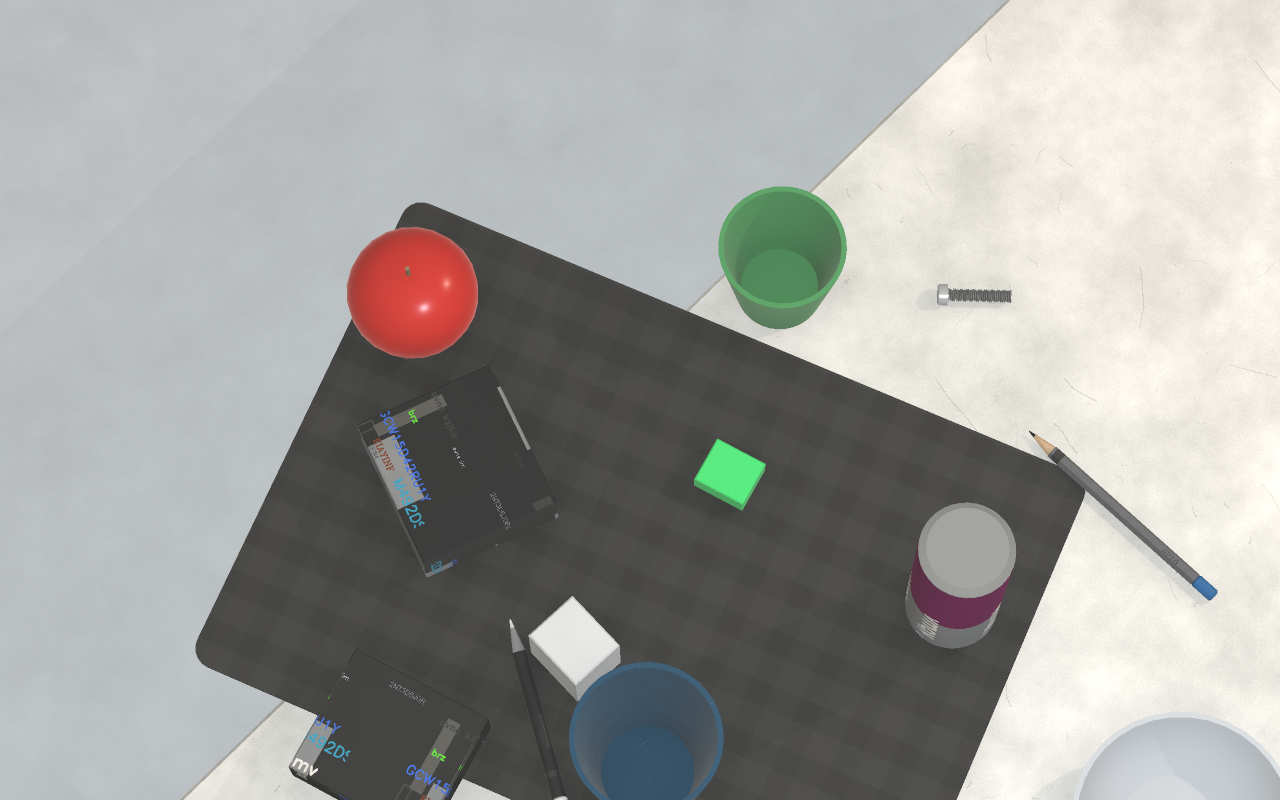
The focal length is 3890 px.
d(the pencil seen at (1127,519), the can seen at (959,574)): 0.18 m.
dist the block seen at (574,648) to the cup seen at (646,734): 0.07 m.
the block seen at (574,648) depth: 2.18 m.
spatial distance the point at (807,311) to the point at (1024,323): 0.14 m.
the point at (423,456)–the point at (1181,251) distance: 0.46 m.
the cup seen at (646,734) depth (from camera): 2.21 m.
estimated depth of the point at (368,422): 2.23 m.
